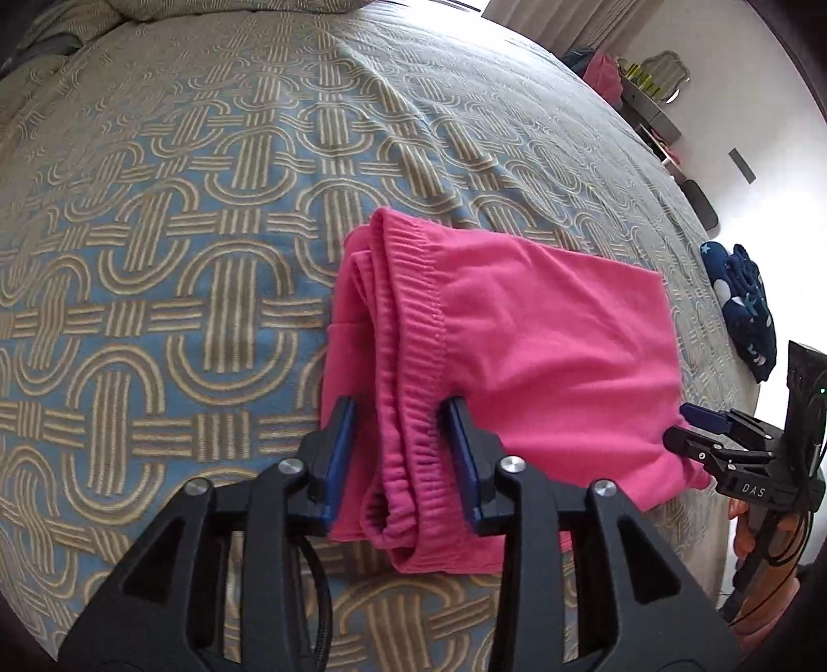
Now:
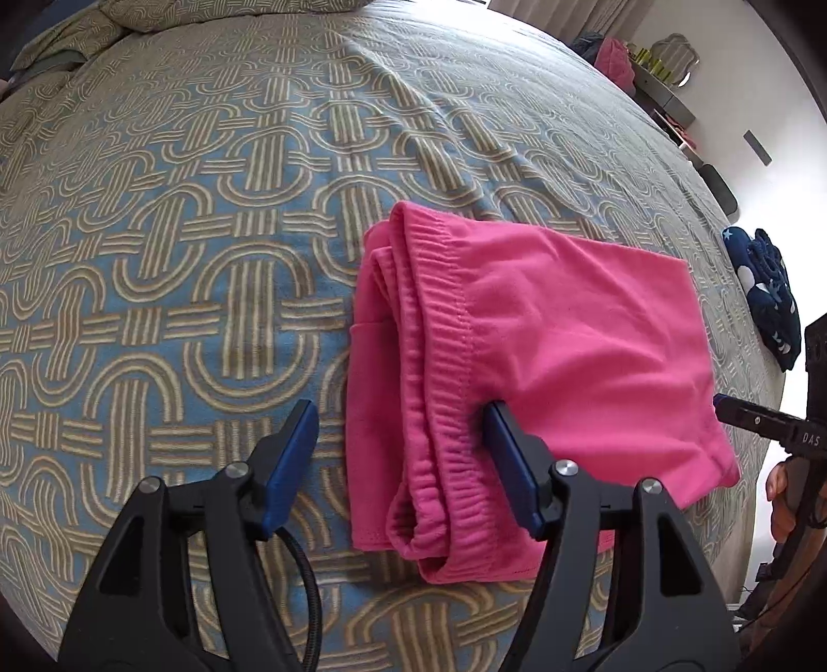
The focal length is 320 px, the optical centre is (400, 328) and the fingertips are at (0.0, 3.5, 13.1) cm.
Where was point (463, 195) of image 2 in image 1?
[442, 202]
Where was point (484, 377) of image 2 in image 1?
[455, 375]
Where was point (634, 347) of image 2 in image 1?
[604, 354]
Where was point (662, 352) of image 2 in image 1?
[632, 360]
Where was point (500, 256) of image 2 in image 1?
[475, 261]
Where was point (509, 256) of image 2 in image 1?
[484, 262]
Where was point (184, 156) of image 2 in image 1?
[173, 151]
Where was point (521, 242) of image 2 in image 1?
[495, 250]
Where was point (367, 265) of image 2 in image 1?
[346, 267]
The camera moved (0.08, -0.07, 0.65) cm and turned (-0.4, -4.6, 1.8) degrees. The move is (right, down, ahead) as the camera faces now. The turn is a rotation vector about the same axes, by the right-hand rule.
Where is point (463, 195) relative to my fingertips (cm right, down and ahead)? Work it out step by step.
Same point in image 1: (442, 202)
Lens distortion: small
Without the rotation = (442, 202) rotated by (0.4, 4.6, -1.8) degrees = (465, 196)
Shift in x = 465 - 463 = 2 px, too small to triangulate
Estimated depth ≈ 20.5 cm
Right of the camera ≈ 4.4 cm
Down from the camera ≈ -9.2 cm
Offset = (right, down, depth) - fingertips = (4.4, -9.2, 20.5) - (0.0, 3.5, 13.1) = (4.4, -12.7, 7.4) cm
Between the fingers? no
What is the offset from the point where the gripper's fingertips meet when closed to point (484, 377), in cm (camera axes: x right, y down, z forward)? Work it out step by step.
Same point in image 1: (455, 375)
Lens distortion: small
Without the rotation = (455, 375) rotated by (0.4, 4.6, -1.8) degrees = (483, 371)
Shift in y = 371 - 377 = -6 px, too small to triangulate
Estimated depth ≈ 10.9 cm
Right of the camera = (x - centre x) · depth / focal length = (484 - 400) · 10.9 / 320 = 2.9 cm
Down from the camera = (y - centre y) · depth / focal length = (377 - 328) · 10.9 / 320 = 1.7 cm
Offset = (right, down, depth) - fingertips = (2.9, 1.7, 10.9) - (0.0, 3.5, 13.1) = (2.9, -1.8, -2.2) cm
Between the fingers? no
